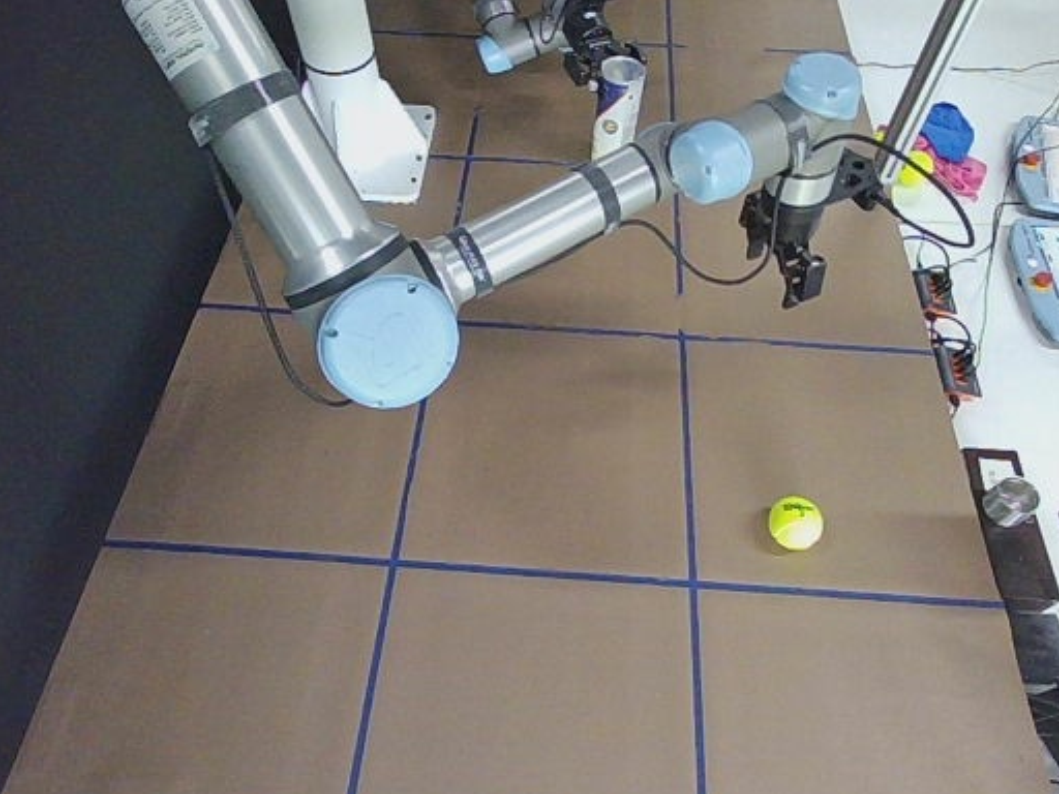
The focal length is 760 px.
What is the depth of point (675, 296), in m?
1.28
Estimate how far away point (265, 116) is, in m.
0.59
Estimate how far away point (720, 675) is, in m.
0.94
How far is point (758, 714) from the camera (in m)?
0.92
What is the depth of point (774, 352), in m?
1.22
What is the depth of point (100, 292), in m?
1.14
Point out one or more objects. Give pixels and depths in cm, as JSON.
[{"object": "yellow tennis ball", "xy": [795, 522], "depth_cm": 99.8}, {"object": "orange black connector box", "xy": [933, 284], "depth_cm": 137.9}, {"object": "small metal cup", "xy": [1006, 501], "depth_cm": 108.0}, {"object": "blue cloth", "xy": [946, 127], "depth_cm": 166.6}]
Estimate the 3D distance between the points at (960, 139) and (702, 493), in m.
1.09
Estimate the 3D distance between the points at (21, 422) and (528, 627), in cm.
70.2
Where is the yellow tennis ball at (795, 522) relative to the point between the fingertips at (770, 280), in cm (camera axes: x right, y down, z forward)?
2.8, 31.7, -1.3
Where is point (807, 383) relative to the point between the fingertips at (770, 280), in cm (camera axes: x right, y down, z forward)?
11.1, 14.5, 17.5
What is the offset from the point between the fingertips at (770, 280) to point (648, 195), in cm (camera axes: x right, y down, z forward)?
-18.5, -7.9, -16.2
